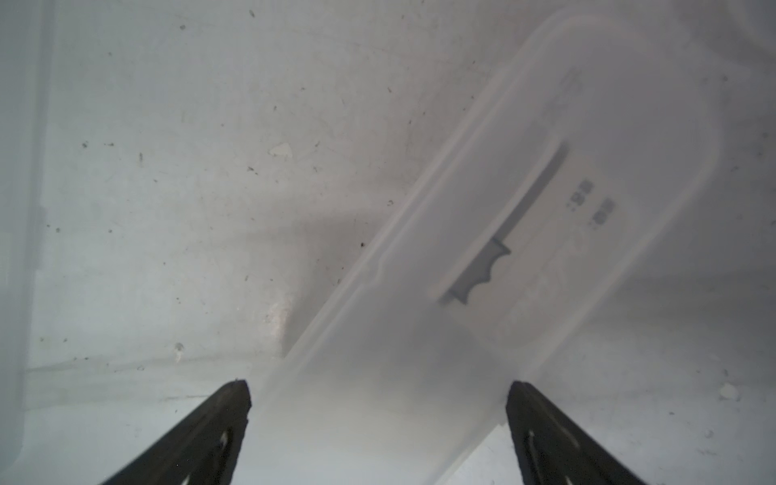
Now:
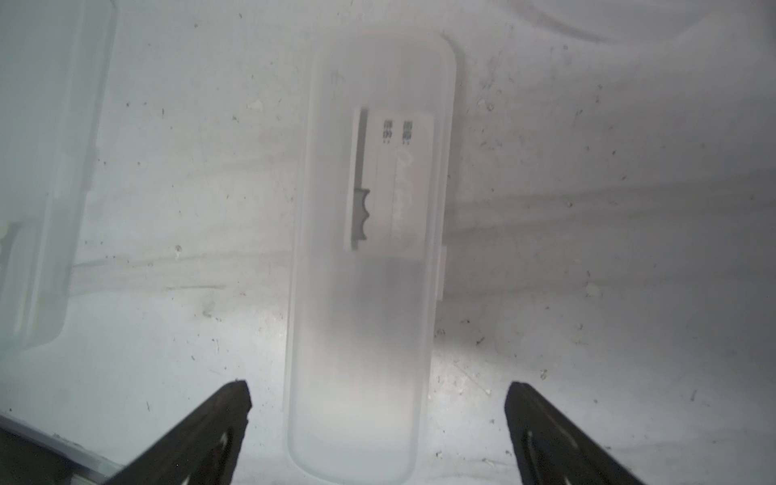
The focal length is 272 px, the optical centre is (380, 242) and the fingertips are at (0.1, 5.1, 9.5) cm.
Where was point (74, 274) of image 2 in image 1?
[30, 381]
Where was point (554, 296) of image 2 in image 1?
[681, 398]
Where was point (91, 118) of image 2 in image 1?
[28, 164]
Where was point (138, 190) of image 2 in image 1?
[113, 269]
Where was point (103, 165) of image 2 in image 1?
[56, 233]
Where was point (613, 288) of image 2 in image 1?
[757, 389]
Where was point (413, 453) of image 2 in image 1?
out of view
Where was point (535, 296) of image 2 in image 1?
[658, 398]
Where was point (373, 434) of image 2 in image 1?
out of view
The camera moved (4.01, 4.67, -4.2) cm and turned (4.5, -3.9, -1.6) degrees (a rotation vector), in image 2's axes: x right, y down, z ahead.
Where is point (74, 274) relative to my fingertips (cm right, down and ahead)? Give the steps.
In image 1: (30, 381)
Lens distortion: small
With the camera's turn undone = (30, 381) rotated by (-4.5, 3.9, 1.6) degrees = (59, 387)
Shift in y = 387 − 274 = 113 px
Pixels from centre = 387 − 242 = 145 px
Depth = (focal length × move down − pixels from centre × move ahead) ÷ shift = (272 × 4.67 − 145 × (-4.2)) ÷ 113 = (1270.24 − (-609)) ÷ 113 = 1879.24 ÷ 113 = 16.6 cm
Right of the camera ≈ -18.7 cm
Down from the camera ≈ 1.8 cm
Offset = (right, down, depth) − fingertips = (-18.7, 1.8, 16.6) − (0.1, 5.1, 9.5) = (-18.8, -3.3, 7.1) cm
Between the fingers? no
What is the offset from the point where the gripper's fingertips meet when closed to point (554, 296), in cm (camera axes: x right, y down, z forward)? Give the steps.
In image 1: (681, 398)
Lens distortion: small
With the camera's turn undone = (681, 398) rotated by (-4.5, 3.9, 1.6) degrees = (739, 453)
Shift in x = 739 − 554 = 185 px
Pixels from centre = 739 − 380 = 359 px
Depth = (focal length × move right − pixels from centre × move ahead) ÷ shift = (272 × 4.01 − 359 × (-4.2)) ÷ 185 = (1090.72 − (-1507.8)) ÷ 185 = 2598.52 ÷ 185 = 14.0 cm
Right of the camera ≈ 9.0 cm
Down from the camera ≈ 2.6 cm
Offset = (right, down, depth) − fingertips = (9.0, 2.6, 14.0) − (0.1, 5.1, 9.5) = (8.9, -2.5, 4.5) cm
Between the fingers? no
